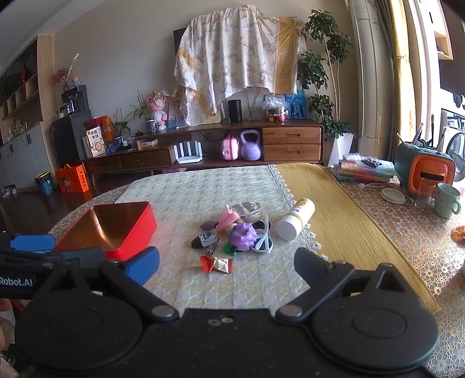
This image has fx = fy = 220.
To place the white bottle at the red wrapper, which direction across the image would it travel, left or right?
left
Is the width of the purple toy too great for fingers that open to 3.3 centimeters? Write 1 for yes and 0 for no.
1
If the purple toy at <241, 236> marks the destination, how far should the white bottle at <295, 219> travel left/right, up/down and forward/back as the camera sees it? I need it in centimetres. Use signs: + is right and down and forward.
(-10.3, 2.5, -2.5)
